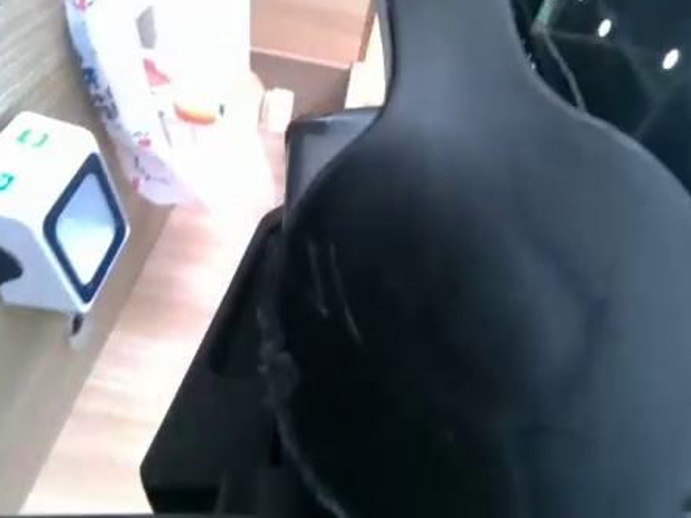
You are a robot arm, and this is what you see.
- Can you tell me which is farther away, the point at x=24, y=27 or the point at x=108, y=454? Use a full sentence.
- Comparing the point at x=24, y=27 with the point at x=108, y=454, the object at greater depth is the point at x=108, y=454.
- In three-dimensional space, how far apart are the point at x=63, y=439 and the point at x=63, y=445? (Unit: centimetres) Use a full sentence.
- The distance separating the point at x=63, y=439 and the point at x=63, y=445 is roughly 0.7 centimeters.
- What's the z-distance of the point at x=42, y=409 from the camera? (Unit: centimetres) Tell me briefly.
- The depth of the point at x=42, y=409 is 49.6 centimeters.
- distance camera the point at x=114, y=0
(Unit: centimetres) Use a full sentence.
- The camera sees the point at x=114, y=0 at a depth of 36.4 centimeters.
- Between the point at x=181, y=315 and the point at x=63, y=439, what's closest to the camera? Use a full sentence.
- The nearer to the camera, of the point at x=181, y=315 and the point at x=63, y=439, is the point at x=63, y=439.
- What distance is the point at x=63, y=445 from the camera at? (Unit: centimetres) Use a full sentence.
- The z-distance from the camera to the point at x=63, y=445 is 50.2 centimeters.
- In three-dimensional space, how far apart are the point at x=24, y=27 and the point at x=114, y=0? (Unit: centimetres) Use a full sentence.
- Between the point at x=24, y=27 and the point at x=114, y=0, the distance is 7.0 centimeters.
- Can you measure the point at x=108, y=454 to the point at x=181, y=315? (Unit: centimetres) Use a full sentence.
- As the crow flies, the point at x=108, y=454 to the point at x=181, y=315 is 18.5 centimeters.
